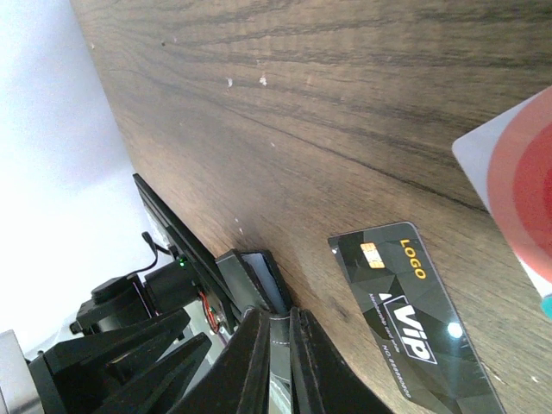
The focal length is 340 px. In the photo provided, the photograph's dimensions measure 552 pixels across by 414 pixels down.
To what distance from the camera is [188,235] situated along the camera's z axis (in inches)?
18.48

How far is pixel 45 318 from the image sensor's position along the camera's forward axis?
69.1cm

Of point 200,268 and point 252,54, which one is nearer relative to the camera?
point 252,54

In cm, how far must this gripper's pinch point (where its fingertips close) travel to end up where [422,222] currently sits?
5.6

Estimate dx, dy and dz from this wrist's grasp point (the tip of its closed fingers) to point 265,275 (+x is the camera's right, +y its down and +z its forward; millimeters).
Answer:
(-8, 12, 133)

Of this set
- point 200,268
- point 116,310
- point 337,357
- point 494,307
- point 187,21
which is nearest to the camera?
point 337,357

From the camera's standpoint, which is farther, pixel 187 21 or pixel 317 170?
pixel 187 21

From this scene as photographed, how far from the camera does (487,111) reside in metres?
0.078

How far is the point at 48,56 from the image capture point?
526mm

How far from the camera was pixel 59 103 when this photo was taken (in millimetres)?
558

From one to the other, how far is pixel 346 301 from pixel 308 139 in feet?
0.275

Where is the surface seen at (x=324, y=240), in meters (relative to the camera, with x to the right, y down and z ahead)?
(0.024, 0.016, 0.162)

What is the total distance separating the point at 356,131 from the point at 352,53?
0.082 feet

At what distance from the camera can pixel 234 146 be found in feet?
0.674

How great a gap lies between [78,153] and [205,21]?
1.761 ft

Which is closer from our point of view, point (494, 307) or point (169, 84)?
point (494, 307)

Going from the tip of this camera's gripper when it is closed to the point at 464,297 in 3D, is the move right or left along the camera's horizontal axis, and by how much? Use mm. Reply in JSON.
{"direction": "right", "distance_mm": 58}

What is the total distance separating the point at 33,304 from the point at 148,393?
0.646 meters

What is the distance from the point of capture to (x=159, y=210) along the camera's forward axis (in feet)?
1.876

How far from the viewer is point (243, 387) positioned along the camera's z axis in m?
0.056

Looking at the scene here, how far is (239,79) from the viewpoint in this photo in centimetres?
16.7

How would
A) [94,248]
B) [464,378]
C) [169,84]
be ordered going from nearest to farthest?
[464,378] → [169,84] → [94,248]

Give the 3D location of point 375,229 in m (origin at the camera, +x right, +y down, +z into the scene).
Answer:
(0.038, 0.009, 0.127)

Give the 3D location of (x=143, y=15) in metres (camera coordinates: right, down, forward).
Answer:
(-0.096, -0.140, 0.244)

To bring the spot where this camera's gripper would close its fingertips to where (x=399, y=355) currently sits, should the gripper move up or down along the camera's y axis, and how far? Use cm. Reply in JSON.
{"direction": "down", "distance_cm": 3.1}

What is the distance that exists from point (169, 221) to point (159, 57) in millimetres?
314
